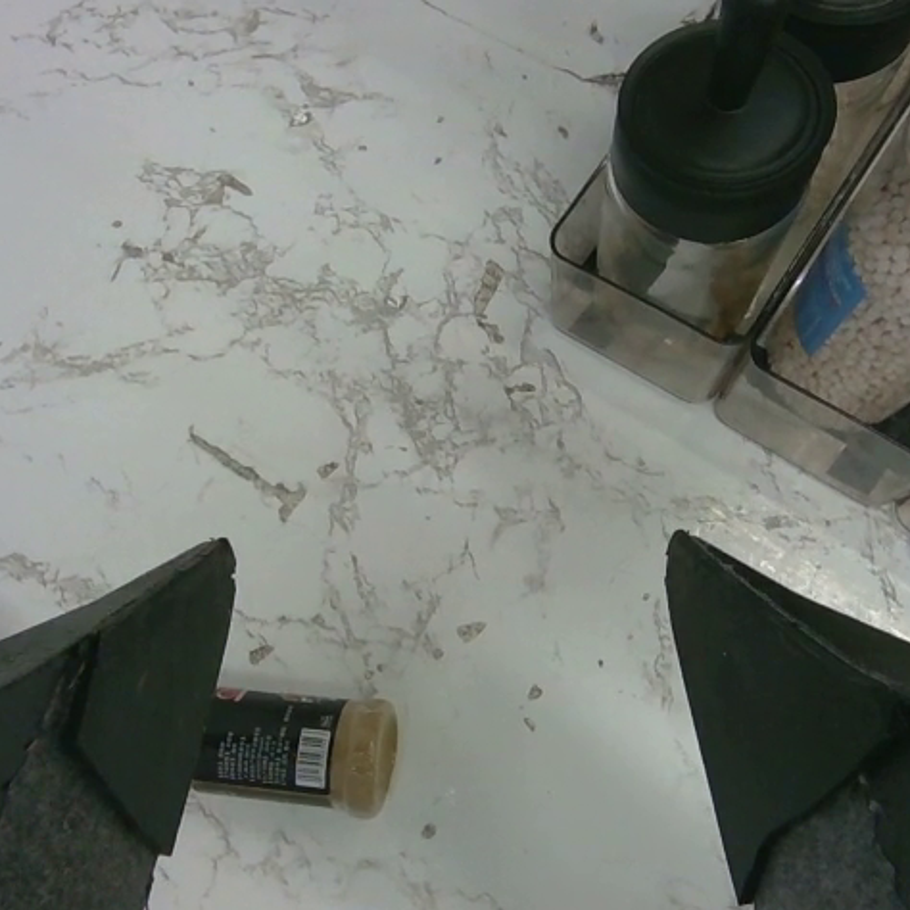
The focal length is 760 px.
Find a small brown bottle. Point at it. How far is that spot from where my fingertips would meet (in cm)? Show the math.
Where the fingertips would meet: at (448, 557), depth ≈ 14.9 cm
Small brown bottle: at (277, 747), depth ≈ 25.7 cm
Ahead = object depth - fingertip depth = 25.7 - 14.9 = 10.8 cm
Right of the fingertips ≈ -6.0 cm
Down from the fingertips ≈ 7.9 cm
Total distance = sqrt(ahead^2 + right^2 + down^2) = sqrt(10.8^2 + (-6.0)^2 + 7.9^2) = 14.7 cm
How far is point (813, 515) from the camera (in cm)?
29.2
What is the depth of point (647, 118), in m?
0.214
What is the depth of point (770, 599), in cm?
10.7
